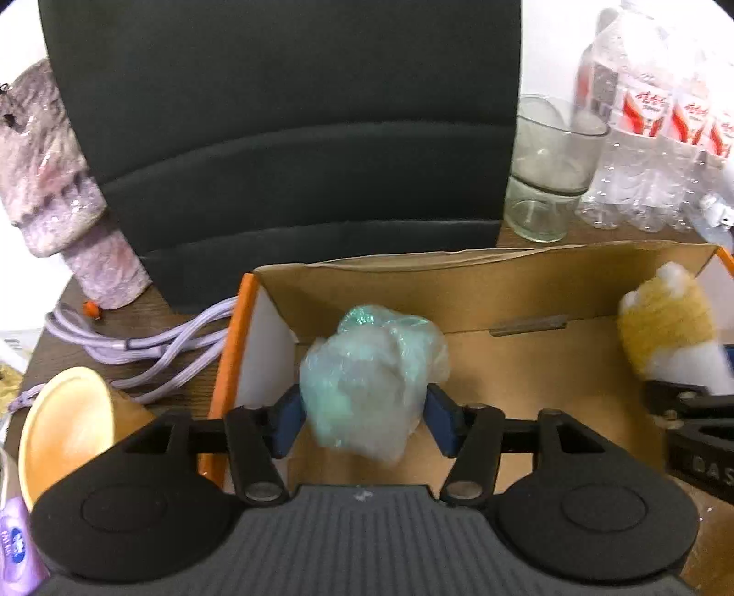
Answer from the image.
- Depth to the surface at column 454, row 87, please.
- 12.7 centimeters
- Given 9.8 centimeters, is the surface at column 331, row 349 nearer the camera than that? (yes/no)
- no
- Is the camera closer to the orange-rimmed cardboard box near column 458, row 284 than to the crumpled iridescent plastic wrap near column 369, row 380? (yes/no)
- no
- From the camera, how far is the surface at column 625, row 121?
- 17.1 centimeters
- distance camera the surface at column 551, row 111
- 22.0 centimeters
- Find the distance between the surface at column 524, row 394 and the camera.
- 18.0 centimeters
